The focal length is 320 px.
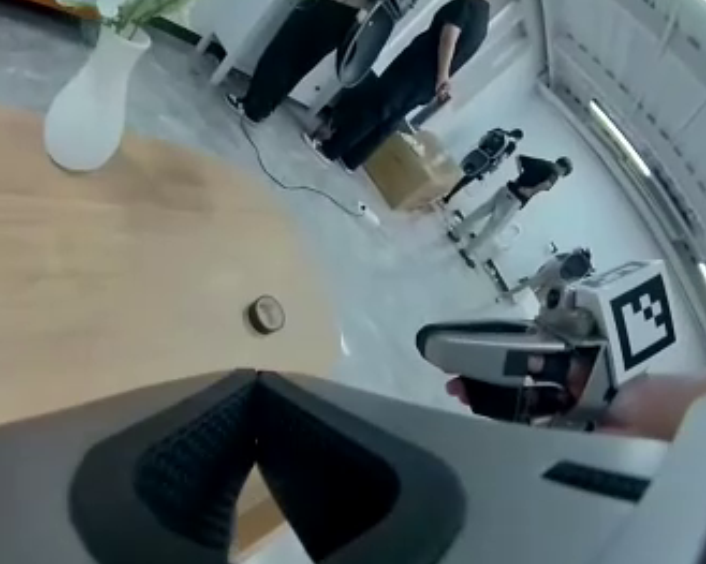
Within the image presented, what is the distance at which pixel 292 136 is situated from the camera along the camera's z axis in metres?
2.099

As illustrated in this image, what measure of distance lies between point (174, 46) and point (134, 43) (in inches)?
78.47

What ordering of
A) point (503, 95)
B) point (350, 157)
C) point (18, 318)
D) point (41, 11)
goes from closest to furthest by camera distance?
point (18, 318) < point (41, 11) < point (350, 157) < point (503, 95)

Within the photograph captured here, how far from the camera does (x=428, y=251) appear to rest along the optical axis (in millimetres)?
3139

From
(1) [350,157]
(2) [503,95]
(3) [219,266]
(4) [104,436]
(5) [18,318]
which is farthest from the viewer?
(2) [503,95]

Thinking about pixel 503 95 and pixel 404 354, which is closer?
pixel 404 354

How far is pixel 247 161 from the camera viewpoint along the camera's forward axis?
1494mm

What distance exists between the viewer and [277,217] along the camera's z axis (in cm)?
63.3

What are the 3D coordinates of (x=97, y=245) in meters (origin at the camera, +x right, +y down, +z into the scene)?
(-0.294, -0.033, 0.301)

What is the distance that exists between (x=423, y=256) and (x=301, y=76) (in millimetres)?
1886

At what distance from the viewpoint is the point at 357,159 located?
8.243 ft

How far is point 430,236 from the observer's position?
138.83 inches

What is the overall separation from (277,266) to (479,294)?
3772 millimetres

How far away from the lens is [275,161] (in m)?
1.717

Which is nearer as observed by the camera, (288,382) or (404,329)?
(288,382)

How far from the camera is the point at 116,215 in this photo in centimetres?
33.6

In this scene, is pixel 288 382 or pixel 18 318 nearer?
pixel 288 382

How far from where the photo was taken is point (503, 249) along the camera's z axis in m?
5.348

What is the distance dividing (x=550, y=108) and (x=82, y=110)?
632.0 centimetres

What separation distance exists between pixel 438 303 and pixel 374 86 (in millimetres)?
1693

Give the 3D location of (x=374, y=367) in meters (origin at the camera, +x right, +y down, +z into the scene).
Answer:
(0.103, 0.386, 1.515)

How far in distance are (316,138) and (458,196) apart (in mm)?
3496

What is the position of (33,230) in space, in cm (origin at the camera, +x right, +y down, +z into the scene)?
(-33.9, -4.1, 23.7)
